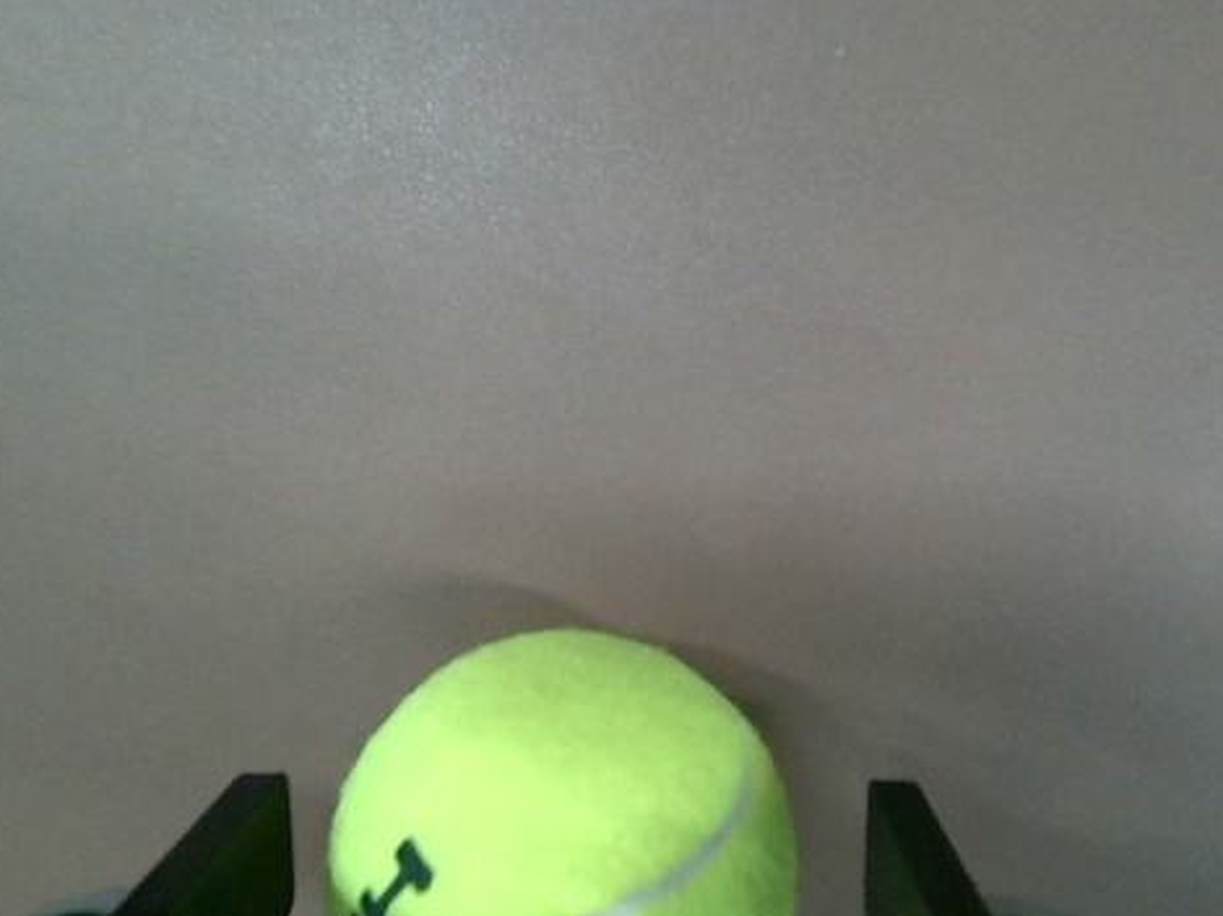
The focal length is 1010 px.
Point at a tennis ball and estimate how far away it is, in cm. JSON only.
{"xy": [563, 862], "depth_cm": 12.1}
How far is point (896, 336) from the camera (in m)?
0.162
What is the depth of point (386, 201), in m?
0.168
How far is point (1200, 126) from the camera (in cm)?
15.6
